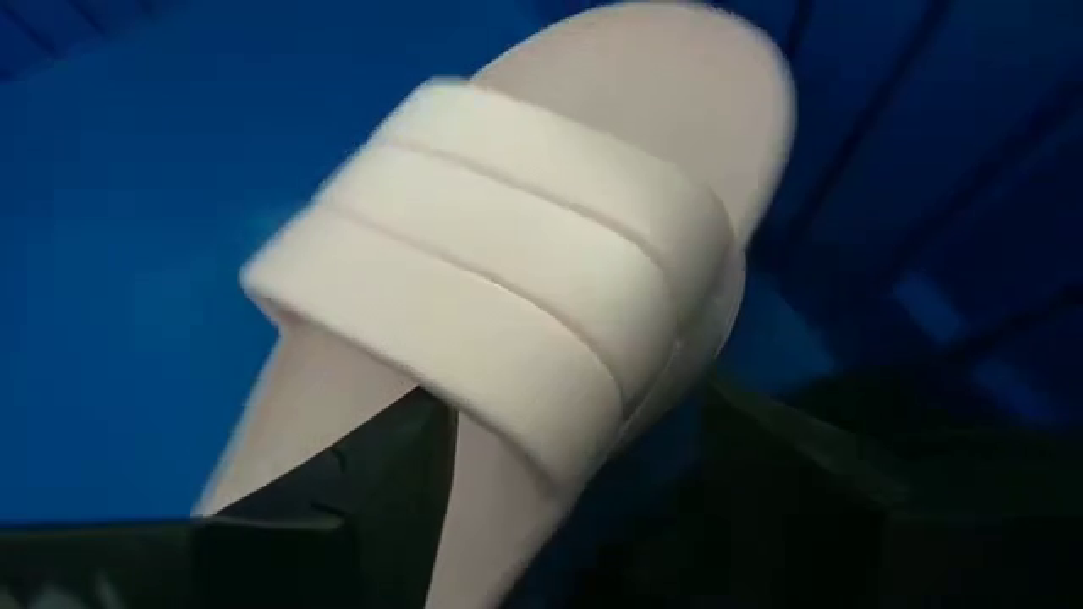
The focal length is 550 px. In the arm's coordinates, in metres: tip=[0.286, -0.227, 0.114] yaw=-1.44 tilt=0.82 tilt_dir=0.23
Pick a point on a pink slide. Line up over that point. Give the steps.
Pink slide: at (506, 305)
Spot straight below the gripper: (591, 395)
Offset right in the picture: about -0.016 m
Offset up in the picture: about 0.017 m
Picture right, in the arm's axes = (cos(yaw), sin(yaw)) = (cos(-1.44), sin(-1.44)) = (0.130, -0.991)
Picture up, in the arm's axes = (-sin(yaw), cos(yaw)) = (0.991, 0.130)
Move = offset right * picture right + offset up * picture up = -0.016 * (0.130, -0.991) + 0.017 * (0.991, 0.130) = (0.015, 0.018) m
New position = tip + move = (0.286, -0.227) + (0.015, 0.018) = (0.301, -0.209) m
Distance to move = sqrt(0.015^2 + 0.018^2) = 0.023 m
Already lined up (within 0.02 m)? 0.023 >= 0.02, so no
